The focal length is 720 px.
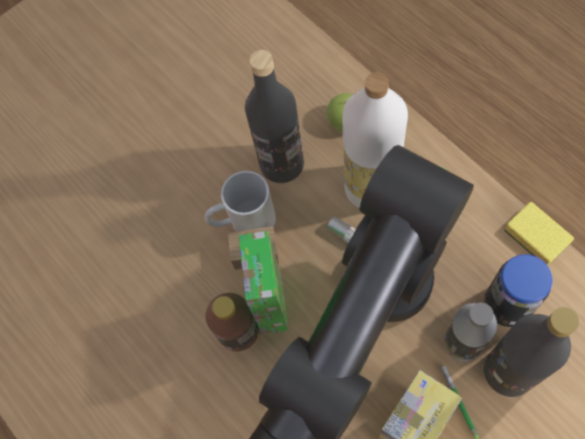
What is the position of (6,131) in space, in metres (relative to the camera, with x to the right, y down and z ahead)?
(-0.511, -0.157, 1.291)

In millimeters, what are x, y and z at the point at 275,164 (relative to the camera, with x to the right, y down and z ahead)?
(-26, -87, 1146)

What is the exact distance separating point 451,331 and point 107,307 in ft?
1.769

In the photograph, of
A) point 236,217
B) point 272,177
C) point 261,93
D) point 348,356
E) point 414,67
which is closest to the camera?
point 348,356

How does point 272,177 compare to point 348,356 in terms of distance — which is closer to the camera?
point 348,356

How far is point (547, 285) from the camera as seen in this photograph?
3.181 feet

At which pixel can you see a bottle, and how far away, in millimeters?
(232, 322), 1005 millimeters

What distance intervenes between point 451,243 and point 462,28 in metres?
1.471

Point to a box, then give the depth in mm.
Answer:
[419,419], 893 mm

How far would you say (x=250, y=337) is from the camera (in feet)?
3.512

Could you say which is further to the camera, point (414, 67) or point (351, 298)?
point (414, 67)

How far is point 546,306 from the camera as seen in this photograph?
43.14 inches

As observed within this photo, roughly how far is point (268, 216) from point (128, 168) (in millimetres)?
283

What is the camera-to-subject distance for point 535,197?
2162 mm

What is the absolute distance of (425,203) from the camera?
0.874m

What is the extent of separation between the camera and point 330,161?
1218 millimetres

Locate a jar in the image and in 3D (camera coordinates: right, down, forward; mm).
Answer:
(518,289), at (307, 94, 971)

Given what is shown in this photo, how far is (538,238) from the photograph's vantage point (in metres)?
1.109

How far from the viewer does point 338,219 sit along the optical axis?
1.152m

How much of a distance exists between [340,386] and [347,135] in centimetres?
33.8
